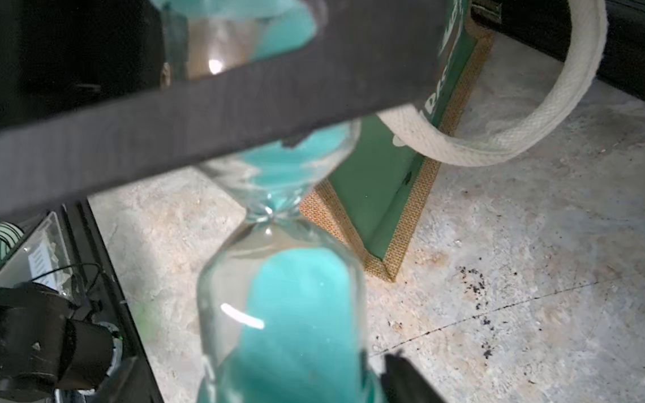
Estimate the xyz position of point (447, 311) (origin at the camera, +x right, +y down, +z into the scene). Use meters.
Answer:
(0.093, 0.078, 0.331)

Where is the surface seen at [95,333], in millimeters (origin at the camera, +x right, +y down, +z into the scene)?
(-246, 133, 389)

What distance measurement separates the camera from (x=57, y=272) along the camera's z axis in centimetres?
50.2

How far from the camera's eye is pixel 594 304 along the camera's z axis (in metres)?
0.305

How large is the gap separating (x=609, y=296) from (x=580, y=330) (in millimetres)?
29

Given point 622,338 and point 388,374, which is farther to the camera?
point 622,338

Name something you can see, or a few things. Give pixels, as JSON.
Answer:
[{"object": "canvas bag", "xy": [401, 191]}, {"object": "hourglass", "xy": [282, 327]}]

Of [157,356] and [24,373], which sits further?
[157,356]

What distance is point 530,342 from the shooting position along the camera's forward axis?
30.8 cm

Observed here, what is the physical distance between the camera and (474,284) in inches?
13.08

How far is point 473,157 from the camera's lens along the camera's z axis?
193mm

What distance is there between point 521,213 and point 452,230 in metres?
0.051

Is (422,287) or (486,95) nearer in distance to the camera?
(422,287)

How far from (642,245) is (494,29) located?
0.209 meters

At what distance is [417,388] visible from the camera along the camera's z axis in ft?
0.290

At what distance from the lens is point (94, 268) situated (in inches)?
18.96

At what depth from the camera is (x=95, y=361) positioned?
14.97 inches

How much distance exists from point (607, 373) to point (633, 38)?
0.690 ft
